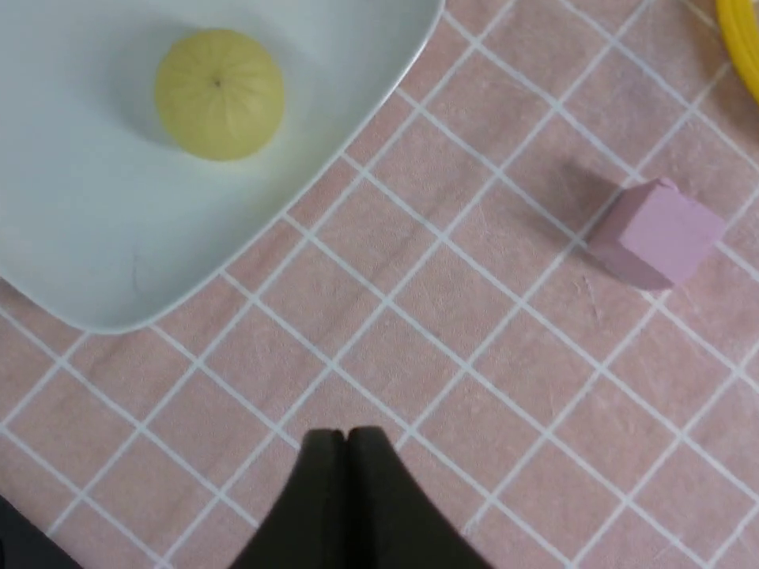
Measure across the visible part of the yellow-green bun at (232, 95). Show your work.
Real size ≈ 5.5 cm
Endpoints: (154, 95), (284, 95)
Apparent size = 284 − 154 = 130 px
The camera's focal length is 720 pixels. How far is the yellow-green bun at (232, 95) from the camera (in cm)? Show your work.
Depth = focal length × real size / apparent size = 720 × 5.5 / 130 = 30.5 cm
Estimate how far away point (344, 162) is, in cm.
33.9
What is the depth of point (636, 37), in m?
0.34
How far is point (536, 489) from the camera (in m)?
0.33
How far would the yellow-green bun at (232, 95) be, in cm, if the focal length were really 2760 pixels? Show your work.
Depth = focal length × real size / apparent size = 2760 × 5.5 / 130 = 116.8 cm
